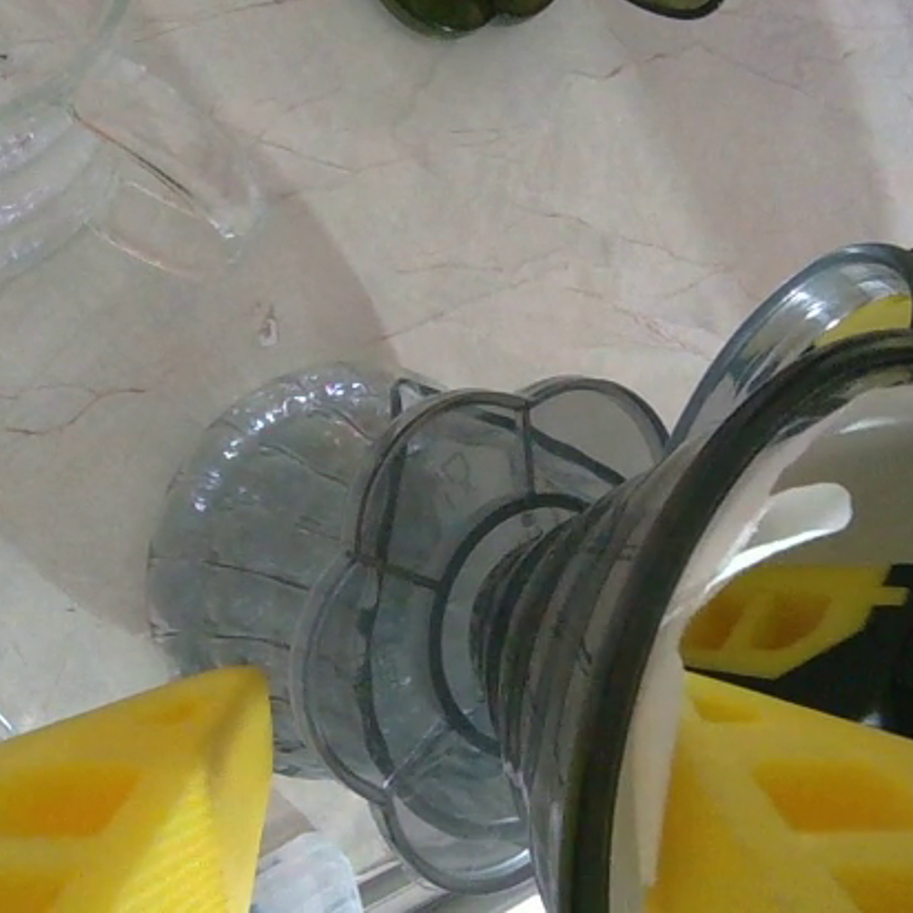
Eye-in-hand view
Is the gripper's fingertip position short of the grey dripper at x=473, y=626 after moving 30 millimeters forward?
A. No
B. Yes
Answer:
B
Is the gripper pointing at the grey dripper at x=473, y=626 with an error of more than 45 millimeters?
A. Yes
B. No
Answer:
B
